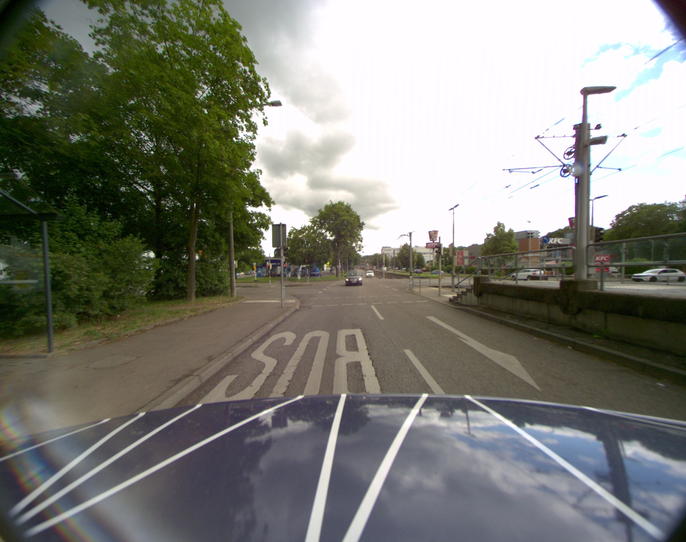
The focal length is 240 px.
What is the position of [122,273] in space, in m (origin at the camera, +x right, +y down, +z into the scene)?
(-6.04, -0.01, 6.55)

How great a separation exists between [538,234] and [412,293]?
53410mm

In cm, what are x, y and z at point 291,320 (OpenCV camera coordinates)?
(-192, 168, 873)

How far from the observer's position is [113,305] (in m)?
6.61

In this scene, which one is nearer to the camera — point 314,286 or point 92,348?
point 92,348

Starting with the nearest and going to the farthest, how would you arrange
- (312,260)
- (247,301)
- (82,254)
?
(82,254) < (247,301) < (312,260)

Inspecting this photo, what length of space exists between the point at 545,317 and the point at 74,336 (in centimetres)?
1077

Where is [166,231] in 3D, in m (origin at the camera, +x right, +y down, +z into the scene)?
(-9.62, -2.27, 13.01)

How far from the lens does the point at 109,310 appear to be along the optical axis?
6393 millimetres

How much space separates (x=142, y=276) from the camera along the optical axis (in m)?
7.05

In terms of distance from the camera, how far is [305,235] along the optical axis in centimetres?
3919

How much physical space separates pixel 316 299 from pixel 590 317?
12085 mm

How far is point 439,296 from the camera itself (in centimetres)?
1271

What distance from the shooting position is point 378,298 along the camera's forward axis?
13908 millimetres

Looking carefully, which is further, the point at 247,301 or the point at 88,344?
the point at 247,301

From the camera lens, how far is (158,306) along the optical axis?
1102cm

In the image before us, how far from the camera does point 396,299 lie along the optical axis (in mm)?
12914

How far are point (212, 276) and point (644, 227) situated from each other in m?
105

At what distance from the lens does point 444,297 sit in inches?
516

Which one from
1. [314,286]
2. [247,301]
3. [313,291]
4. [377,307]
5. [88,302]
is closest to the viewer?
[88,302]

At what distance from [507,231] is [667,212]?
5979 centimetres

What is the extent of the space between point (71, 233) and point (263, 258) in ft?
138

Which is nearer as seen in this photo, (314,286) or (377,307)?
(377,307)
